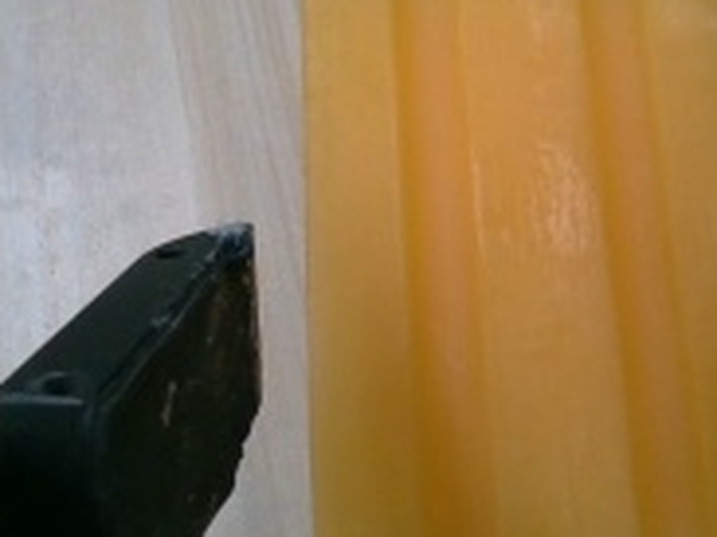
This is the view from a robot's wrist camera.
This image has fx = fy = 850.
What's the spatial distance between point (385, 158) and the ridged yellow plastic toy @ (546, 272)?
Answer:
Around 30 millimetres.
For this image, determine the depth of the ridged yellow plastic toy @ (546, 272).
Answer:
Around 127 millimetres.
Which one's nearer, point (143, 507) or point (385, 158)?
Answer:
Point (143, 507).
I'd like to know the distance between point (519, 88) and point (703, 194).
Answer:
Around 34 millimetres.
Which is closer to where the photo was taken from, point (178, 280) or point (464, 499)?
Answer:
Point (178, 280).
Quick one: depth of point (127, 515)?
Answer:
Around 72 millimetres.
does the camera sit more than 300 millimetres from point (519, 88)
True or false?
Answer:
False.
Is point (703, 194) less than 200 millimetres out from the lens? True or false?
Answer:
True.
